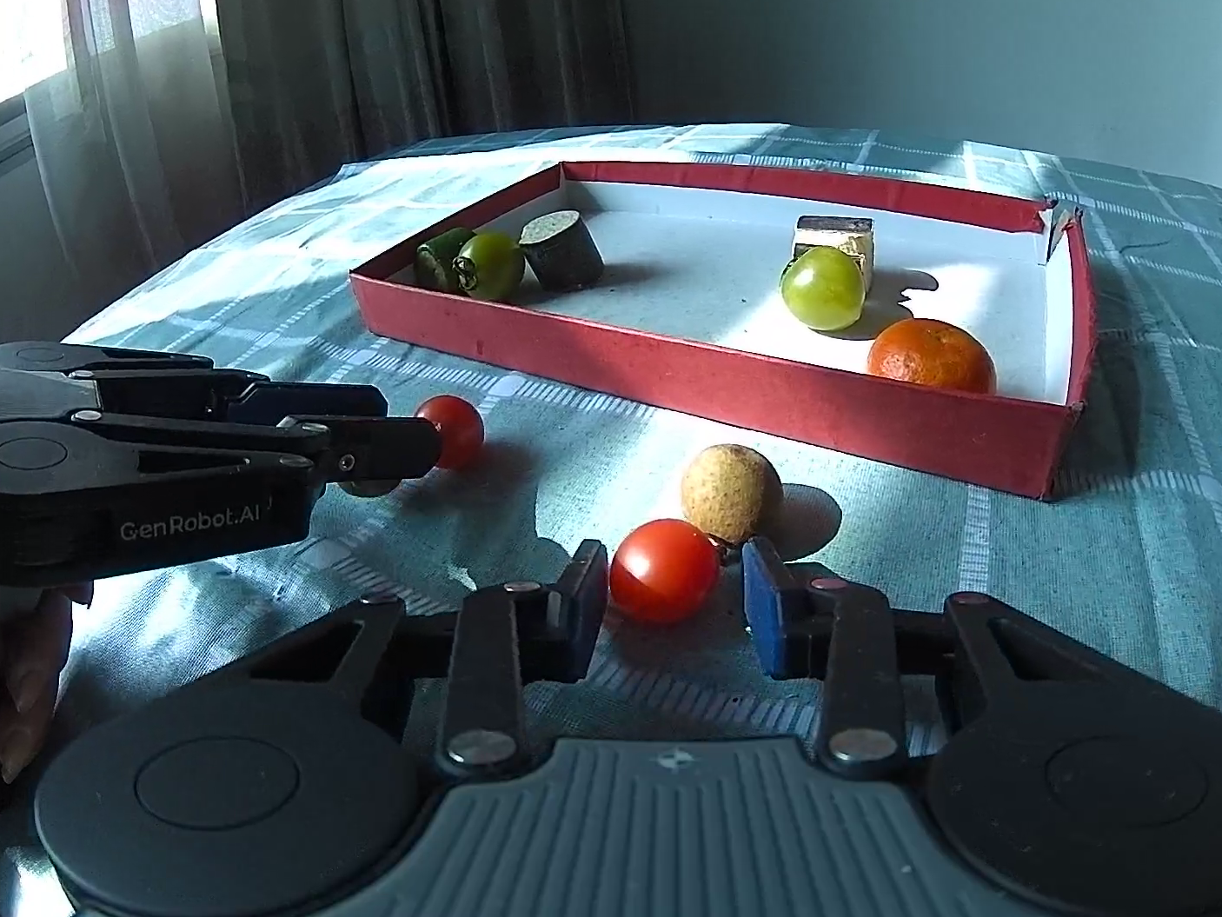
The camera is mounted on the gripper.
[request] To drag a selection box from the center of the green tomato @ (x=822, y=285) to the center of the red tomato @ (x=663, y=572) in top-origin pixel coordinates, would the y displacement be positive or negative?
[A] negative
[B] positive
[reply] [B]
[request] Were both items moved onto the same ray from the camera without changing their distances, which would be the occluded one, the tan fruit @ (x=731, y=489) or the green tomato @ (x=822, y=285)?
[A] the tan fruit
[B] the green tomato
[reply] [B]
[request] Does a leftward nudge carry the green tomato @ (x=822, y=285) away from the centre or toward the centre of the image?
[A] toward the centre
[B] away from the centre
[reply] [A]
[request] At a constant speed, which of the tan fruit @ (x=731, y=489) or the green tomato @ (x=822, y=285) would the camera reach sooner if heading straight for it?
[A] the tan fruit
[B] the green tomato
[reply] [A]
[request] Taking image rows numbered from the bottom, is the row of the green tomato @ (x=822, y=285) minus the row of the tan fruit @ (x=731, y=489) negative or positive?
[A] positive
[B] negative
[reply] [A]
